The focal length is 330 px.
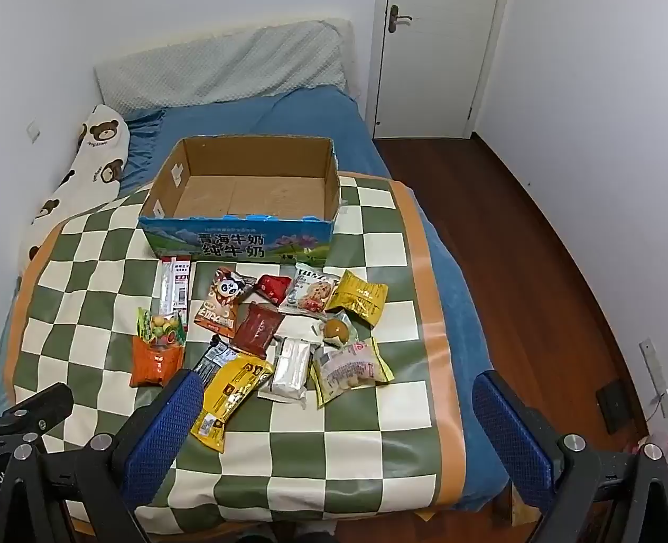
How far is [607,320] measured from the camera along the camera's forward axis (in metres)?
1.314

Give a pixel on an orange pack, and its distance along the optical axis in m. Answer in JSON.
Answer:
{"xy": [155, 364], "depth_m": 0.466}

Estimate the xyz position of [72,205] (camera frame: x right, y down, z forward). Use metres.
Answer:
(-1.115, -0.287, 1.045)

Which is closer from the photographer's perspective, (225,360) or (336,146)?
(225,360)

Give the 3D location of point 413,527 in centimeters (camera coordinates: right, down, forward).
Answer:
(27.3, 89.0, 85.8)

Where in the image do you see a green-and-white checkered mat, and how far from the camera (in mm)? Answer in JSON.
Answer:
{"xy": [382, 411], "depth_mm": 455}

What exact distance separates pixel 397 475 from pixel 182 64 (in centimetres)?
206.4

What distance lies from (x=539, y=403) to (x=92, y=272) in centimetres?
162.6

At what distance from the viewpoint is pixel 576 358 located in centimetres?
126.4

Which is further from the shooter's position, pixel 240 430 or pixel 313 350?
pixel 313 350

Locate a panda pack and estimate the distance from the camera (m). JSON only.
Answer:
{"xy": [223, 303], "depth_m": 0.532}

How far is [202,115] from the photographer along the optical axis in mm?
1566

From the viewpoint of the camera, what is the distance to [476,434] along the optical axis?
43.7 cm

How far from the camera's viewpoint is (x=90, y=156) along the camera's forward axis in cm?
121.6

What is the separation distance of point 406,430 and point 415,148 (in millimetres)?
2149

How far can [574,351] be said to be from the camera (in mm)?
1287

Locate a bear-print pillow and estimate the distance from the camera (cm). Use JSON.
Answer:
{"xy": [75, 173], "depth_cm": 115.5}

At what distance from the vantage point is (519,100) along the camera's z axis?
66.28 inches

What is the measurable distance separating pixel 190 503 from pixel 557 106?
2231mm

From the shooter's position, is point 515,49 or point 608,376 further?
point 515,49

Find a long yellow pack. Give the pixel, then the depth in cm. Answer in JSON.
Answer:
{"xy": [229, 395], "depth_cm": 45.1}

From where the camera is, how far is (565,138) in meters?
1.404

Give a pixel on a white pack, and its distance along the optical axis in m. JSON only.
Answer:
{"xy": [292, 369], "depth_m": 0.483}
